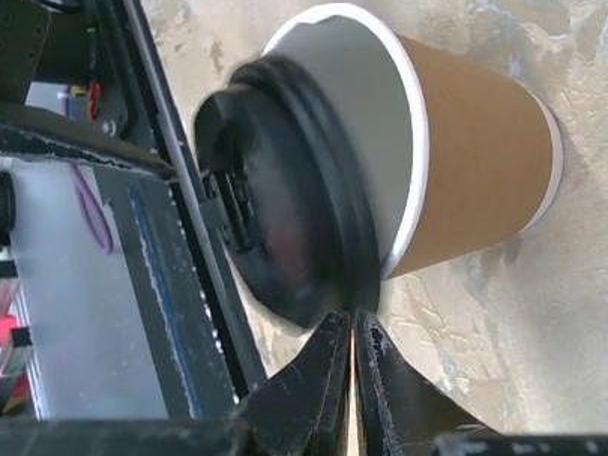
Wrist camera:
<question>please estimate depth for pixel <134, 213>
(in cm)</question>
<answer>52.4 cm</answer>
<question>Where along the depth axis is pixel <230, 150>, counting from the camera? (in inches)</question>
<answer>7.1 in</answer>
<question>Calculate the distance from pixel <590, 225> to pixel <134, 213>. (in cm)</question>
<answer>40.6 cm</answer>
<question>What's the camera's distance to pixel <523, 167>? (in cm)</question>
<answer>18.1 cm</answer>
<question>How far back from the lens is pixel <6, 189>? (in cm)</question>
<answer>88.6 cm</answer>
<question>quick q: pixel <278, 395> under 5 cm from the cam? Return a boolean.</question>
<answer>false</answer>
